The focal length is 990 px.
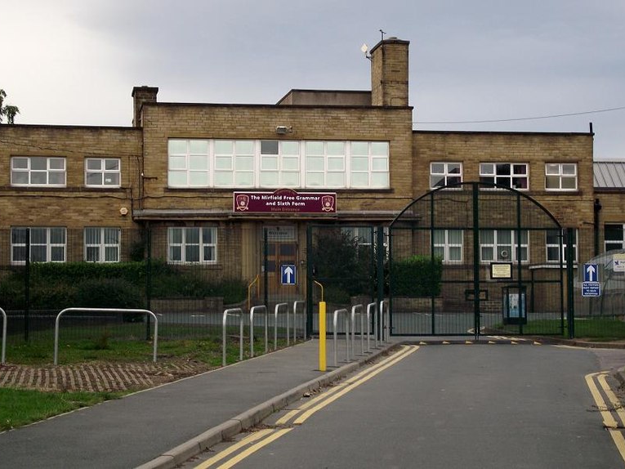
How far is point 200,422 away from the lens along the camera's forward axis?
10542mm

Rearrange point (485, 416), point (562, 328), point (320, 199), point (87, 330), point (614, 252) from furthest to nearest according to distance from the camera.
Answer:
point (320, 199)
point (614, 252)
point (562, 328)
point (87, 330)
point (485, 416)

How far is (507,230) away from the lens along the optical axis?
25583 millimetres

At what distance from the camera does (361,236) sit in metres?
25.7

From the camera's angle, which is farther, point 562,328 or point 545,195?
point 545,195

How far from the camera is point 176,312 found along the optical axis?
23007 mm

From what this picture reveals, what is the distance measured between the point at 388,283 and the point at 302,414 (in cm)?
1533

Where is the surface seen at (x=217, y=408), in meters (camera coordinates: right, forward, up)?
(-1.12, 11.66, -2.04)

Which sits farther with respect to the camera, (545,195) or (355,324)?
(545,195)

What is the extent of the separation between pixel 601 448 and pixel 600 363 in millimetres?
10346

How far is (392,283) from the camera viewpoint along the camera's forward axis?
84.1 ft

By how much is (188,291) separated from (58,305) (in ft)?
9.85

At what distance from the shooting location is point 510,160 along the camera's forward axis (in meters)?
45.9

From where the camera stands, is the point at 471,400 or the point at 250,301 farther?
the point at 250,301

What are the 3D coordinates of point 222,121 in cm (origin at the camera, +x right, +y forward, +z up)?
(-397, 4373, 500)

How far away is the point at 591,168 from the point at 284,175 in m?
14.5

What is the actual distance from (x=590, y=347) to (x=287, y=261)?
9147 mm

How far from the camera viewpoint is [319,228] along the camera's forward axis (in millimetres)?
26359

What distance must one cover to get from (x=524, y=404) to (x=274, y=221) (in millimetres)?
31028

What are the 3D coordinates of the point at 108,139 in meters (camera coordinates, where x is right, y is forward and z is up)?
(-8.90, 43.14, 4.15)

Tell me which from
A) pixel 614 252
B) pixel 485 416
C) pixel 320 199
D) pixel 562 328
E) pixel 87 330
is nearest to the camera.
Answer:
pixel 485 416

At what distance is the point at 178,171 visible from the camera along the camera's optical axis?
4332 cm

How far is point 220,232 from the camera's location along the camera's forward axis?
25911mm
